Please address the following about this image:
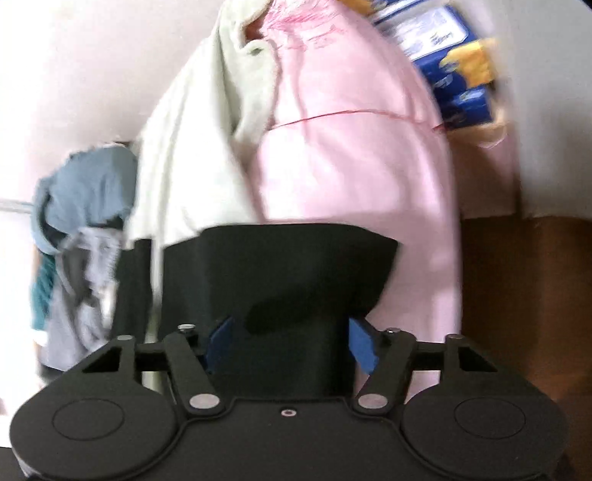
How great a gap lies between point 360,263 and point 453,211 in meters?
0.115

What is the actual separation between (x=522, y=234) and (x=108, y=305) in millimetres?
942

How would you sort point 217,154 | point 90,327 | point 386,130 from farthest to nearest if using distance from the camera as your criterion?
point 90,327 → point 217,154 → point 386,130

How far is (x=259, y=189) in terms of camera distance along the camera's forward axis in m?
0.221

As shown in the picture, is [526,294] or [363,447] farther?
[526,294]

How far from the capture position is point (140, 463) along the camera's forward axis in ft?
0.105

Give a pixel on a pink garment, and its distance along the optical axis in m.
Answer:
[351, 161], 0.191 m

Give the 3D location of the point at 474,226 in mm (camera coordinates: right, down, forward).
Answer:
(394, -35, 537)

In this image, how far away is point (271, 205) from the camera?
0.211 m

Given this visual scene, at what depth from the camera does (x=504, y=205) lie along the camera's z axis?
450 millimetres

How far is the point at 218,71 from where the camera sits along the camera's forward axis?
26.9 cm

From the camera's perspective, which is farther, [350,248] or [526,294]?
[526,294]

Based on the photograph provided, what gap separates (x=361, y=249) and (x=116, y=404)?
0.464 feet

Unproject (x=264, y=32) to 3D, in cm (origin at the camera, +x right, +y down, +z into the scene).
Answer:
(-3.2, -21.5, 23.3)

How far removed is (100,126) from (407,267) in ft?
3.187

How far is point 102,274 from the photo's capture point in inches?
22.53

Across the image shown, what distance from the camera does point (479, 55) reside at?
0.615ft

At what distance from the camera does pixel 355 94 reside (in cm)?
19.8
